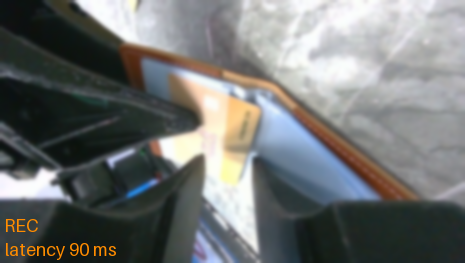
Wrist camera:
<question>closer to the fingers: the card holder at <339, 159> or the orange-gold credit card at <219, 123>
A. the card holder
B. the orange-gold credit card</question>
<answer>B</answer>
